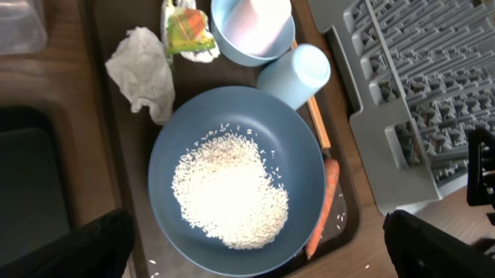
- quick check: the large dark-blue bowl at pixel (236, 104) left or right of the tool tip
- Left.
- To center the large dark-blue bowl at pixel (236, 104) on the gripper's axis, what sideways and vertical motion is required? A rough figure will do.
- Left: 3 cm / down: 5 cm.
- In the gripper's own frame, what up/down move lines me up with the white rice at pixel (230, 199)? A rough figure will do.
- Down: 14 cm.
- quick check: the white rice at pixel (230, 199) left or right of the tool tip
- Left.
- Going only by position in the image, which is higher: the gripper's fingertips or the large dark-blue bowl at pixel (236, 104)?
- The large dark-blue bowl at pixel (236, 104).
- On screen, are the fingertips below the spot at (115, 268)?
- No.
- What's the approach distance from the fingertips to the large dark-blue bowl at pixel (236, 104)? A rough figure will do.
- ~24 cm.
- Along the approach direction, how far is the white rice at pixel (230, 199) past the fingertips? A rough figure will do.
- ~18 cm.
